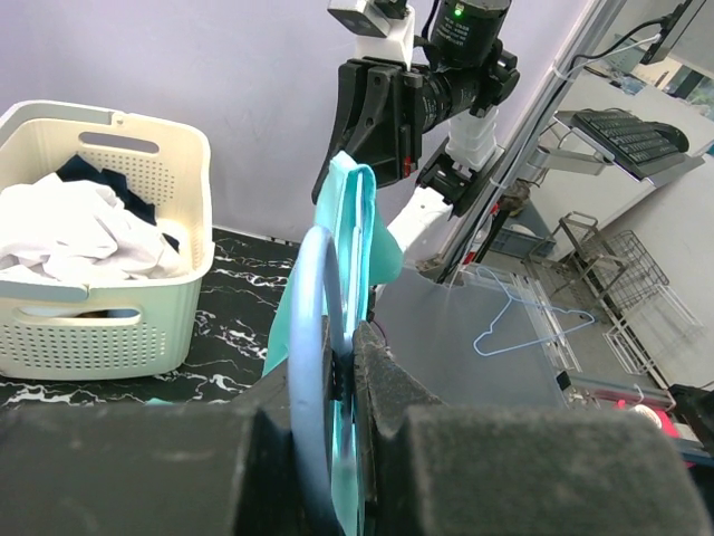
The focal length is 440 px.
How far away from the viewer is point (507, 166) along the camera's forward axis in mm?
799

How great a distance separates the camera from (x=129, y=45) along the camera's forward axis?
0.68m

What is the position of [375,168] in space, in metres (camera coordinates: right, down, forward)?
(0.023, -0.091, 0.387)

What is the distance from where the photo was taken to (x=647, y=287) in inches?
94.25

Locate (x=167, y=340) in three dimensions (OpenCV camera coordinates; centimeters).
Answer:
(-22.2, 8.4, 53.2)

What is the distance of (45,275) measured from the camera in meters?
0.49

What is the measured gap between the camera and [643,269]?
95.76 inches

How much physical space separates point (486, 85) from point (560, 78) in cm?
35.2

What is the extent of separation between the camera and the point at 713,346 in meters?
2.03

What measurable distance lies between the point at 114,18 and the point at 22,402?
0.56 metres

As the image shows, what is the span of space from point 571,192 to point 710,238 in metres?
0.89

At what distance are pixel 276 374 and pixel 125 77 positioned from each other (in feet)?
2.56

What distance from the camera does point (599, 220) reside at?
104.92 inches

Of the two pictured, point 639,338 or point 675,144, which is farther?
point 639,338

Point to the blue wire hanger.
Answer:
[312,334]

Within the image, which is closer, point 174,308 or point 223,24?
point 174,308

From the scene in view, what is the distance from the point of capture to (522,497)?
2.9cm

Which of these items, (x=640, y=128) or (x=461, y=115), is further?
(x=640, y=128)
